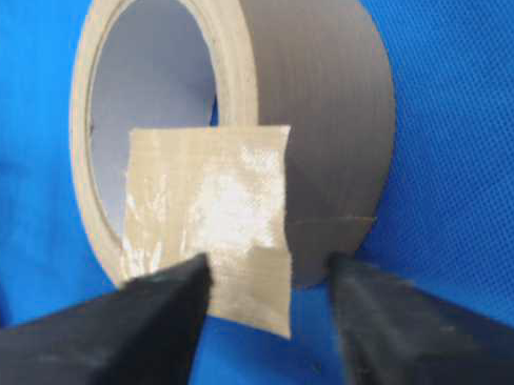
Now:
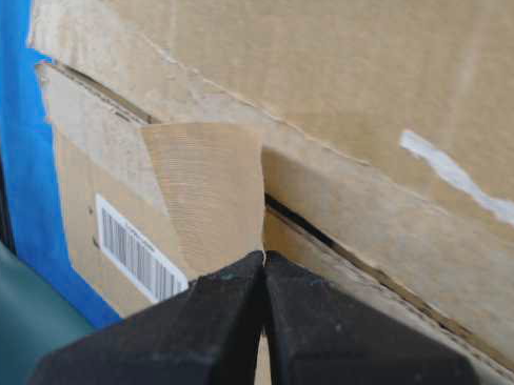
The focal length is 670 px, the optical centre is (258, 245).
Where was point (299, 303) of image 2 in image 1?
on the gripper
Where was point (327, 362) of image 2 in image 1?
on the gripper
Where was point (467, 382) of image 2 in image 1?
on the gripper
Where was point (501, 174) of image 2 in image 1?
out of view
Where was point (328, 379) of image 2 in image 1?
on the gripper
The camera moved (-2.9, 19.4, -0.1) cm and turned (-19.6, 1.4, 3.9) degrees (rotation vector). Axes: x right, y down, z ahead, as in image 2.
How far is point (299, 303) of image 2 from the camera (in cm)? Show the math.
In image 1: it moves with the camera, so can't triangulate
Depth by eye ~ 10.3 cm
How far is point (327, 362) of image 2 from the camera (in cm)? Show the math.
In image 1: it moves with the camera, so can't triangulate
Depth by eye ~ 7.3 cm
